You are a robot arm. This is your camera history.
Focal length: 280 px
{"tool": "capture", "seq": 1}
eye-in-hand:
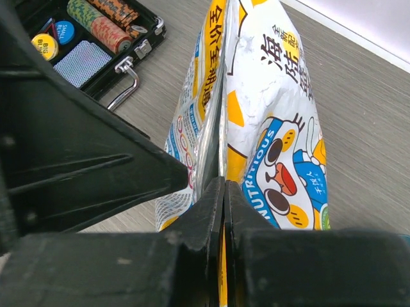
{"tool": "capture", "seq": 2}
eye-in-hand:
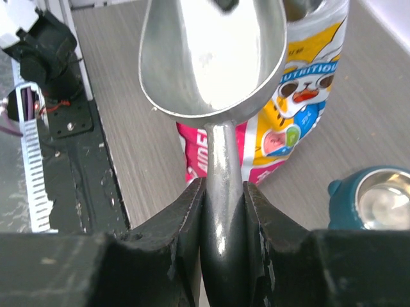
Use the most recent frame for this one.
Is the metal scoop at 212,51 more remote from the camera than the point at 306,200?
No
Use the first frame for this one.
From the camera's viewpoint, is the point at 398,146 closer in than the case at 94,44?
Yes
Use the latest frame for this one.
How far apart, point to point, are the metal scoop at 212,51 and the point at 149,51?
4.0 centimetres
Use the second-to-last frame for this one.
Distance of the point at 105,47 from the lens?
49.1 centimetres
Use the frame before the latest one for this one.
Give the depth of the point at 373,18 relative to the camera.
42.8 centimetres
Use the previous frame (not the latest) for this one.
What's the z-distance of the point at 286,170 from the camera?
18.8 centimetres
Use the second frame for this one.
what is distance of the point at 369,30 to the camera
64.8 centimetres
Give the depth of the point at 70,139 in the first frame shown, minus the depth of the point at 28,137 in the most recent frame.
-37.5 centimetres
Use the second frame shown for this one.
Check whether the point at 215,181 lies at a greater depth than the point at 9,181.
No
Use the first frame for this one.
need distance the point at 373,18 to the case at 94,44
46.9 centimetres
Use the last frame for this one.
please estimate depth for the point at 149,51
17.6 centimetres
